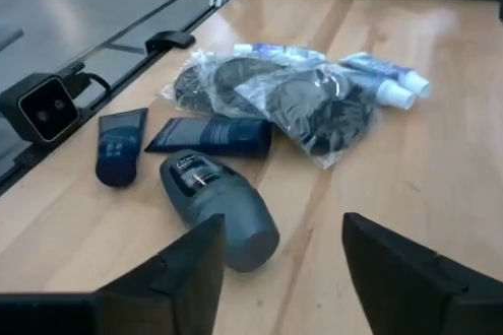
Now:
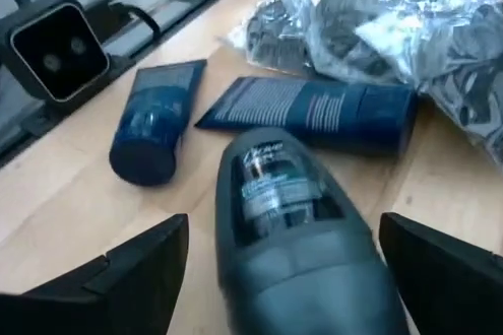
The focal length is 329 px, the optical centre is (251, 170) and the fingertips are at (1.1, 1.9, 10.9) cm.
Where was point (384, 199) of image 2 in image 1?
[256, 179]
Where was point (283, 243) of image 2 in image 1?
[209, 188]
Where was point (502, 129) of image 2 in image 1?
[309, 136]
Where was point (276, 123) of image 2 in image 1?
[194, 143]
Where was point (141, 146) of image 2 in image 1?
[116, 162]
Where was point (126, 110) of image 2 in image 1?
[100, 142]
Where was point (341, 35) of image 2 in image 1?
[228, 91]
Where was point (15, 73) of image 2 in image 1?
[15, 125]
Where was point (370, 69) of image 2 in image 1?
[245, 109]
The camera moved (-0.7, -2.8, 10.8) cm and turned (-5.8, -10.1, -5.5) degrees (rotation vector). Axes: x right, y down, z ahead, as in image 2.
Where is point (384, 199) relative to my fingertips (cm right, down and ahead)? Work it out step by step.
Same point in image 1: (256, 179)
Lens distortion: small
With the camera's turn undone = (256, 179) rotated by (5.8, 10.1, 5.5) degrees = (316, 149)
Disparity in x = 316 - 384 = -68 px
Pixels from centre = 316 - 251 = 65 px
Depth = (focal length · move right - pixels from centre · move ahead) / disparity = (329 · (-0.7) - 65 · 10.8) / (-68) = (-230.3 - 702) / (-68) = -932.3 / (-68) = 13.7 cm
Right of the camera = (x - centre x) · depth / focal length = (384 - 251) · 13.7 / 329 = 5.5 cm
Down from the camera = (y - centre y) · depth / focal length = (199 - 170) · 13.7 / 329 = 1.2 cm
From the fingertips = (right, down, depth) - fingertips = (5.5, 1.2, 13.7) - (1.1, 1.9, 10.9) = (4.4, -0.7, 2.8) cm
Between the fingers? no
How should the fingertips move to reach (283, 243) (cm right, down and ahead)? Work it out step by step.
Same point in image 1: (209, 188)
Lens distortion: small
With the camera's turn undone = (209, 188) rotated by (5.8, 10.1, 5.5) degrees = (267, 153)
Disparity in y = 153 - 243 = -90 px
Pixels from centre = 153 - 170 = -17 px
Depth = (focal length · move down - pixels from centre · move ahead) / disparity = (329 · (-2.8) - (-17) · 10.8) / (-90) = (-921.2 - (-183.6)) / (-90) = -737.6 / (-90) = 8.2 cm
Right of the camera = (x - centre x) · depth / focal length = (283 - 251) · 8.2 / 329 = 0.8 cm
Down from the camera = (y - centre y) · depth / focal length = (243 - 170) · 8.2 / 329 = 1.8 cm
From the fingertips = (right, down, depth) - fingertips = (0.8, 1.8, 8.2) - (1.1, 1.9, 10.9) = (-0.3, -0.1, -2.7) cm
Between the fingers? maybe
